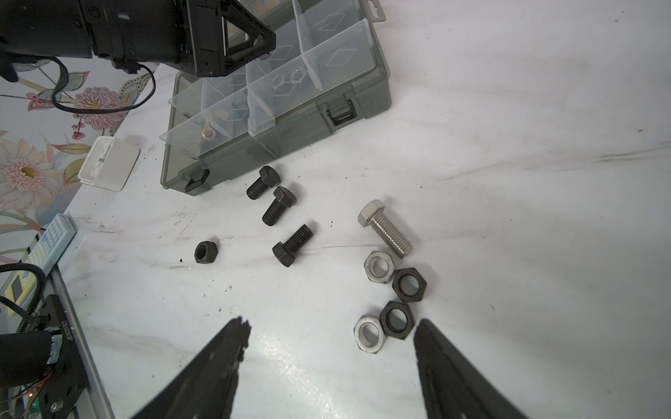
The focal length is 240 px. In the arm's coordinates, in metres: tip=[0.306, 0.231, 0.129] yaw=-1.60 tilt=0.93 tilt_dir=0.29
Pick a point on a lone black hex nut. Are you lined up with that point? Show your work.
Lone black hex nut: at (206, 251)
Where the gripper would land if it went straight down: (377, 317)
Error right in the image ≈ -0.195 m
Error up in the image ≈ 0.063 m
Image right, in the arm's axes = (cos(yaw), sin(yaw)) = (cos(-1.60), sin(-1.60)) = (-0.029, -1.000)
Image up, in the arm's axes = (-sin(yaw), cos(yaw)) = (1.000, -0.029)
Move = error right · image right + error up · image up = -0.195 · (-0.029, -1.000) + 0.063 · (1.000, -0.029) = (0.069, 0.193) m
Goal = tip + move = (0.306, 0.231) + (0.069, 0.193) = (0.375, 0.424) m
Length of the move = √(0.069² + 0.193²) = 0.205 m
Lined up (within 0.02 m)? 0.205 ≥ 0.02, so no
